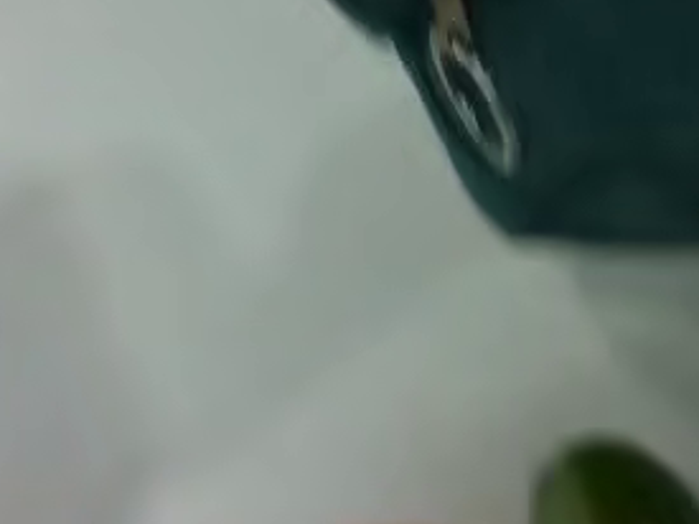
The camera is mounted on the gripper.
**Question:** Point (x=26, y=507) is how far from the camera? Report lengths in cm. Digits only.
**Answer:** 44.0

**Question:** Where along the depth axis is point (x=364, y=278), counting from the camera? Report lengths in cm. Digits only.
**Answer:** 45.5

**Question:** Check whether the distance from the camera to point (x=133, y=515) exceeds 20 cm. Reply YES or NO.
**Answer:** YES.

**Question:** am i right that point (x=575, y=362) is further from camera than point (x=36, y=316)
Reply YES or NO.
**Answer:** NO.

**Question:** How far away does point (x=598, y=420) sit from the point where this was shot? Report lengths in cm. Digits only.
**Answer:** 40.2

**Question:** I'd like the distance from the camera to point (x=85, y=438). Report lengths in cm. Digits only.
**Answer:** 44.9

